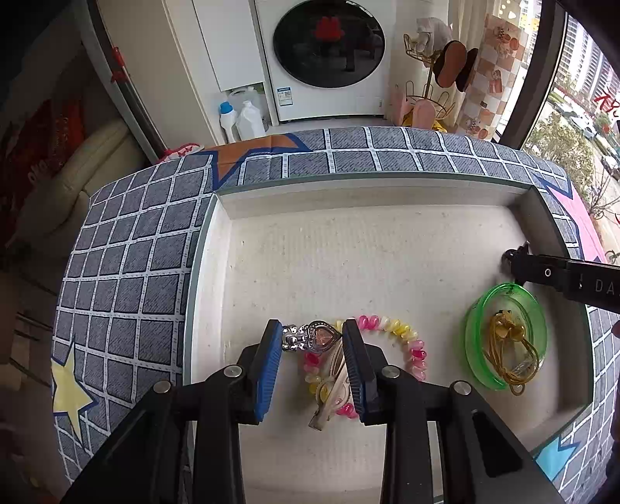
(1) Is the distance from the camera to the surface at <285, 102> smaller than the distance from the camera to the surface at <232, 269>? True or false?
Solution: False.
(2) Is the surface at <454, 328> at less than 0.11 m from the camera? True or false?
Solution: False.
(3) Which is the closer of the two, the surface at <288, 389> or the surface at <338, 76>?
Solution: The surface at <288, 389>.
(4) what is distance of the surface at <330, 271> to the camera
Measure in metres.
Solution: 0.161 m.
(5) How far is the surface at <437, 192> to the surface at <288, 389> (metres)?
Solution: 0.180 m.
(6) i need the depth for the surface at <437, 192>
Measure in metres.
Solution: 0.167 m.
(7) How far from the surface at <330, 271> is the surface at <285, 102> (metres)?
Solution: 1.213 m.
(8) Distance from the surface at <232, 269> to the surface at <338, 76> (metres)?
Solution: 1.144 m.
